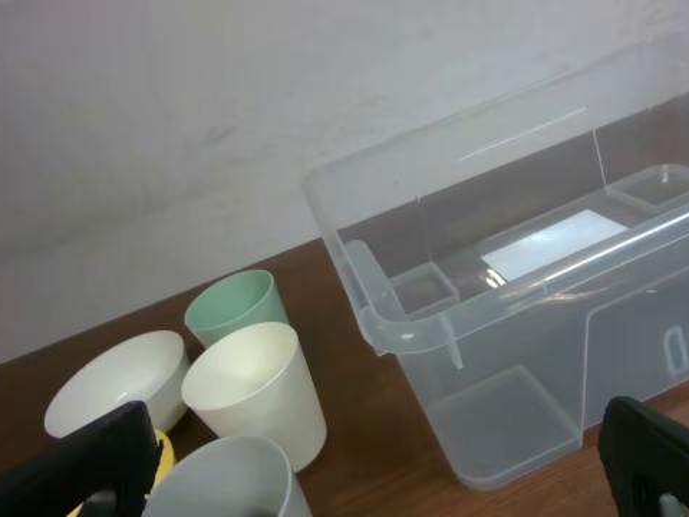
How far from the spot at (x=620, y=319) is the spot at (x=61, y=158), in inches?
23.0 in

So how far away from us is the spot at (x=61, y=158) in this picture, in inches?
21.8 in

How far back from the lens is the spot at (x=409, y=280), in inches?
18.0 in

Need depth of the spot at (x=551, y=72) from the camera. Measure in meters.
0.599 m

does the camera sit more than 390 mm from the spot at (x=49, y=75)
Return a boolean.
True

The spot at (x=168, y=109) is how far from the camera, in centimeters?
54.9 cm

